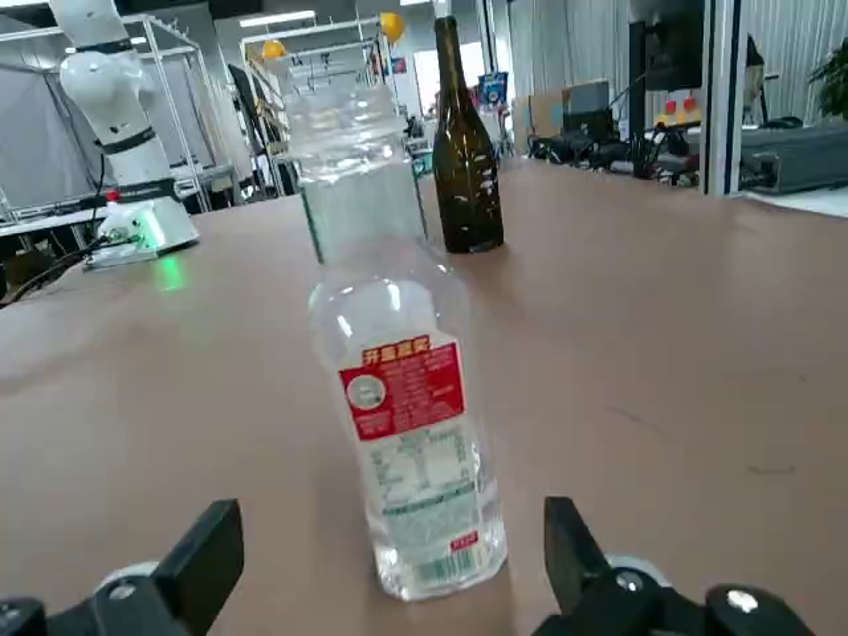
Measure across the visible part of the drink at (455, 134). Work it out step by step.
Actual size ≈ 6.7 cm
Edge pixels: (435, 137), (485, 131)
Size in pixels = √((485 − 435)² + (137 − 131)²) = 50 px
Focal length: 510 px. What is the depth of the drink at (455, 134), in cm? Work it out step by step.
Depth = focal length × actual size / size in pixels = 510 × 6.7 / 50 = 68.3 cm
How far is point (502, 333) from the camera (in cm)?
45.2
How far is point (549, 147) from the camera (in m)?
1.507
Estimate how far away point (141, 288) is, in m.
0.857
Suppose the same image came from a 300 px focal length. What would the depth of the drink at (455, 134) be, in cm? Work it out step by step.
Depth = focal length × actual size / size in pixels = 300 × 6.7 / 50 = 40.2 cm
